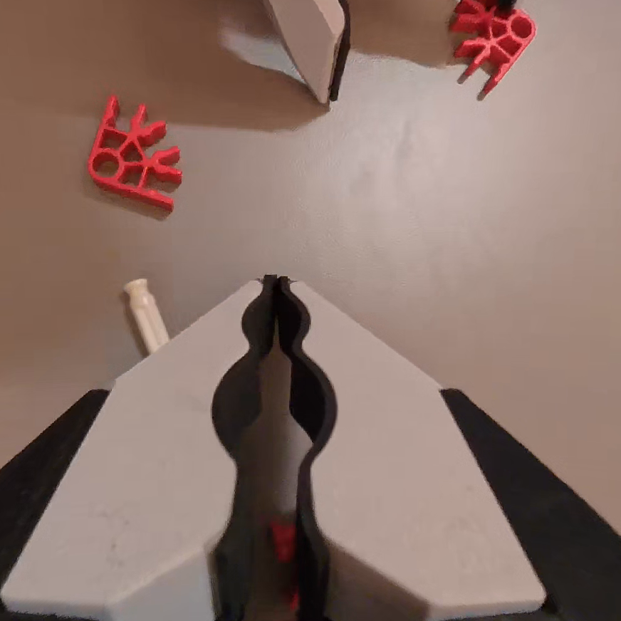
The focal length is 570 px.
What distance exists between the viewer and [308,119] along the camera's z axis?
0.540ft

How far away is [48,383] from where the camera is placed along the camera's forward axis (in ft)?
0.46

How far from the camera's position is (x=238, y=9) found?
16.5 cm

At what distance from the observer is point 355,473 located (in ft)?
0.26

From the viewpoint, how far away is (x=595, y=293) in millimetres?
174

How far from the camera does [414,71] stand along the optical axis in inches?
6.81

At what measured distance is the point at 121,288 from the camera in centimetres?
14.8
